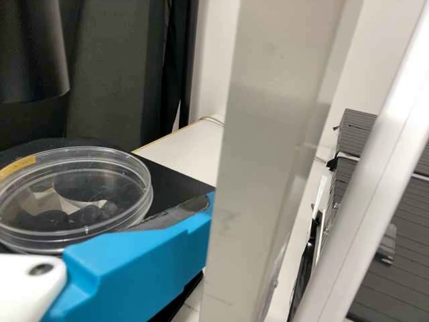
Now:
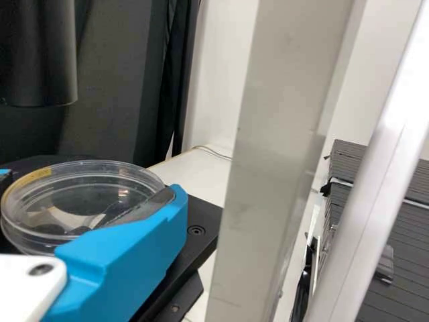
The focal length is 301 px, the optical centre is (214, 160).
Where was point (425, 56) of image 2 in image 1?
[399, 92]
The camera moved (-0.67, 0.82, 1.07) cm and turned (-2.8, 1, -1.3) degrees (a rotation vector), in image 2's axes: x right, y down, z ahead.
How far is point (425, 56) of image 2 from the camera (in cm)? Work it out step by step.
Same point in image 1: (399, 92)
Lens distortion: small
Corrected for the turn = (399, 92) rotated by (2.8, -1, 1.3) degrees = (396, 81)
Disparity in x = 396 - 425 = -29 px
Pixels from centre = 396 - 214 = 182 px
Depth = (focal length * move right - pixels from centre * move ahead) / disparity = (301 * (-0.67) - 182 * 1.07) / (-29) = (-201.67 - 194.74) / (-29) = -396.41 / (-29) = 13.7 cm
